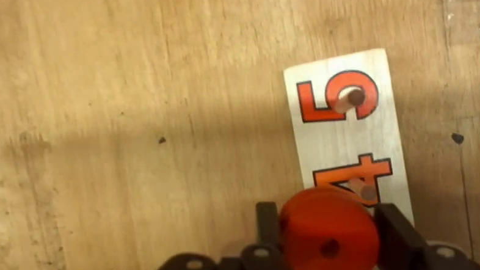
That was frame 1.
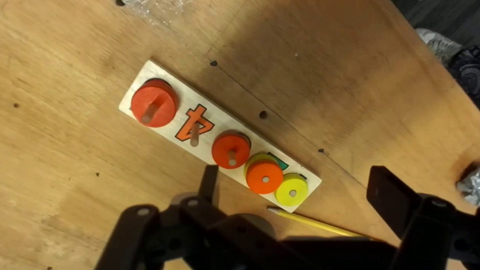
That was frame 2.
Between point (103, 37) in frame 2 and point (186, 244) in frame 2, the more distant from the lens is point (103, 37) in frame 2.
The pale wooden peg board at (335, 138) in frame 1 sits two hundred forty-seven millimetres from the camera.
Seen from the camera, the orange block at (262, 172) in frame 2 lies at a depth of two hundred sixty-eight millimetres.
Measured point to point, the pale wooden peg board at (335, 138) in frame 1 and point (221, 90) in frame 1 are sixty-nine millimetres apart.
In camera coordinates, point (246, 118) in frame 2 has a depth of two hundred seventy-nine millimetres.
